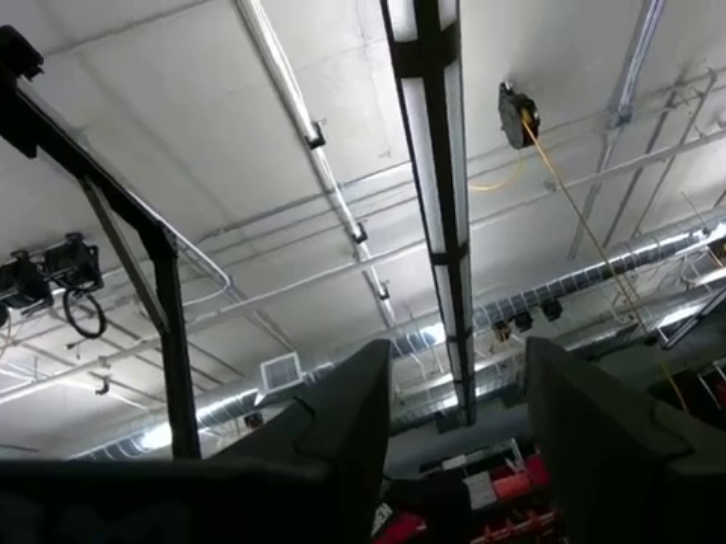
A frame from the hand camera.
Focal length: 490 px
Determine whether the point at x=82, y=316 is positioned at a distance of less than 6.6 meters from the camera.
yep
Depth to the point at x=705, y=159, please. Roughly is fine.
3.7 meters
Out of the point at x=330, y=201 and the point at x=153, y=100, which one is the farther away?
the point at x=330, y=201
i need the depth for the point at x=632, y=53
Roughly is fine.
2.7 meters
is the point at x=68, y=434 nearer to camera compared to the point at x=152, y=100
nope
